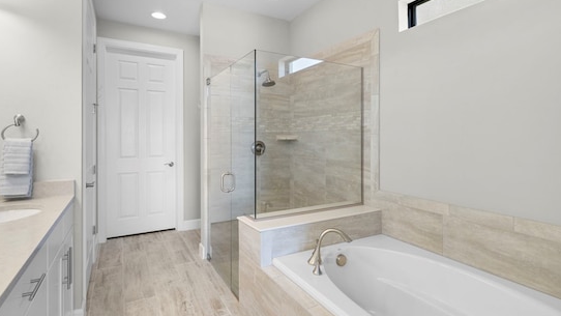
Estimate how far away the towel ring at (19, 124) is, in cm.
171.8
